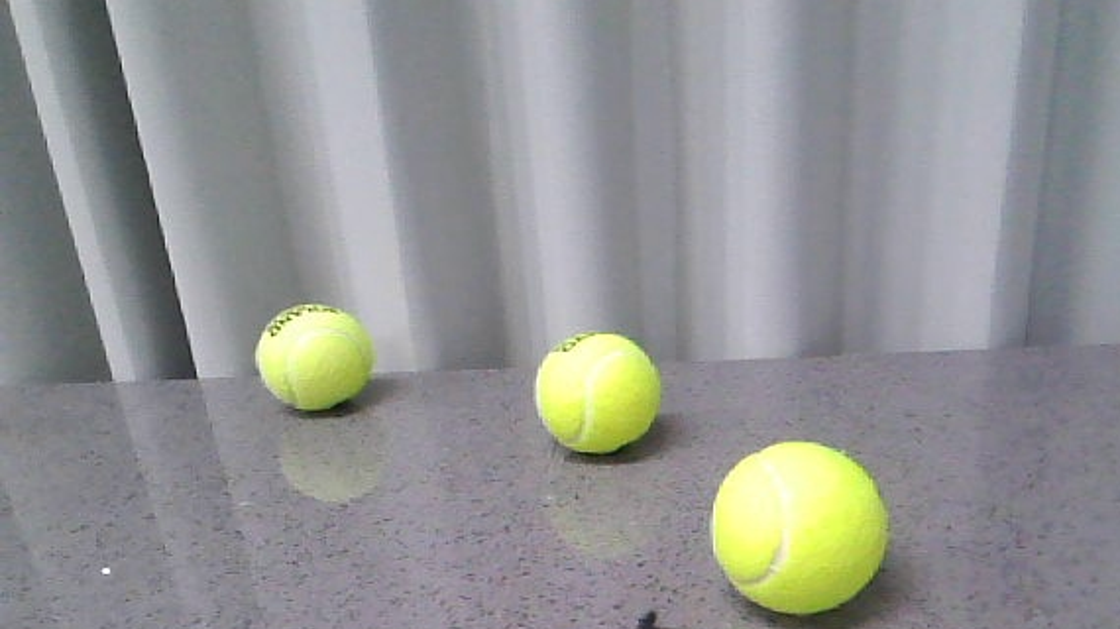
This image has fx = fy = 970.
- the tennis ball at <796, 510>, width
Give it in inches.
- 2.6in
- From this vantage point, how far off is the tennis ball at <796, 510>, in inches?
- 13.7in
